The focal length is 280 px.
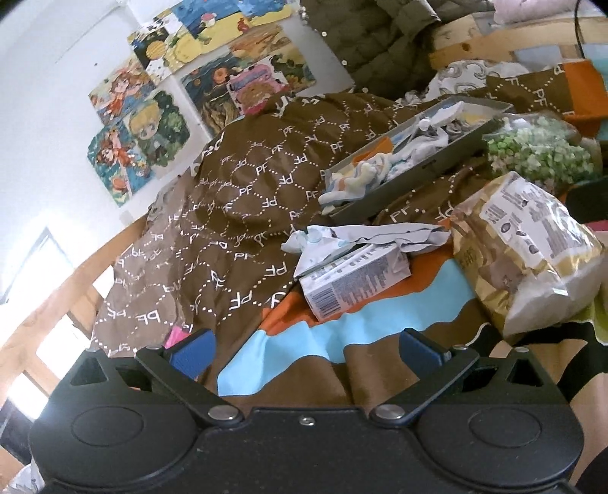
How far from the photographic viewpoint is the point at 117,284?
0.409 metres

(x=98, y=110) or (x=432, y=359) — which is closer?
(x=432, y=359)

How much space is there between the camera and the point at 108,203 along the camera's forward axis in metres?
1.112

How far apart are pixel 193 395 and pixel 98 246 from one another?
5.003 feet

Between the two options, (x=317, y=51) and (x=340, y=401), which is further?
(x=317, y=51)

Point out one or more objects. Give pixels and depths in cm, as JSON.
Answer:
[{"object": "striped blanket", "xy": [273, 342], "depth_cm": 24.4}]

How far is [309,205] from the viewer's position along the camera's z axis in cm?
59.4

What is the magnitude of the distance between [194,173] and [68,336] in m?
0.598

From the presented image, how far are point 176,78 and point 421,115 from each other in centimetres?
105.5

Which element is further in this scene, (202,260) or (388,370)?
(202,260)

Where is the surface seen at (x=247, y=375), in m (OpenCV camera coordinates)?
(-0.050, 0.093, 0.218)

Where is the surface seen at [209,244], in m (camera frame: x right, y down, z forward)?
(-0.165, -0.030, 0.458)

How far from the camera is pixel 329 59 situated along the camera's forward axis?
1056 millimetres

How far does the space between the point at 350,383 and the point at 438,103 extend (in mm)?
613

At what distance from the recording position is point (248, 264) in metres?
0.418

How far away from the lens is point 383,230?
328mm

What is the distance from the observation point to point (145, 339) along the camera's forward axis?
0.892ft

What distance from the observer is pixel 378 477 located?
0.040 m
